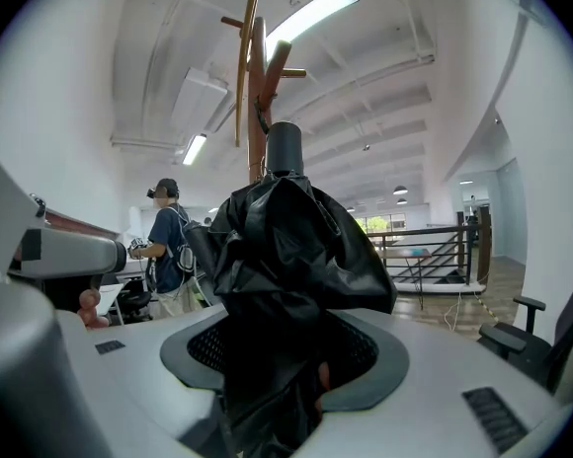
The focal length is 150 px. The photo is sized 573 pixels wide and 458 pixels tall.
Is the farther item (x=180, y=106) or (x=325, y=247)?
(x=180, y=106)

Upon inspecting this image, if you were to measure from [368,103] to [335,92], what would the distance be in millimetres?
868

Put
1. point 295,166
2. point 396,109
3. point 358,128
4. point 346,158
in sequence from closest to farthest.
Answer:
point 295,166 → point 396,109 → point 358,128 → point 346,158

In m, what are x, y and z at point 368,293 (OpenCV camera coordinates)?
(0.052, 0.041, 0.083)

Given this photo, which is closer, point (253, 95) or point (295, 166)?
point (295, 166)

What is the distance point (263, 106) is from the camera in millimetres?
149

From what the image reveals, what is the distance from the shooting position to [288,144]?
114 millimetres

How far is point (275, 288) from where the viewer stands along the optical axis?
3.01 inches

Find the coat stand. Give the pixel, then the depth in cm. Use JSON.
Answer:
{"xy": [258, 105], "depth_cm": 14.9}

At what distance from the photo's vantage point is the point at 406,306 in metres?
1.704

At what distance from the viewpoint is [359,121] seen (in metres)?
2.586

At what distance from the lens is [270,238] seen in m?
0.084

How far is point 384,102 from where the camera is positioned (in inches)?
77.66

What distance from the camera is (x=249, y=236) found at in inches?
3.40

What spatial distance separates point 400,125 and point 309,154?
2408mm

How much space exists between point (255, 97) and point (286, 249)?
0.195 meters

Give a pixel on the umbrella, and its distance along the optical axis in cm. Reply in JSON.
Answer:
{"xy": [289, 243], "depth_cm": 8.7}

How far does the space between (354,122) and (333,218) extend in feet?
12.136

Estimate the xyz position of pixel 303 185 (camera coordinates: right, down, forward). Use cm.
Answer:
(1.2, -3.1, 10.3)
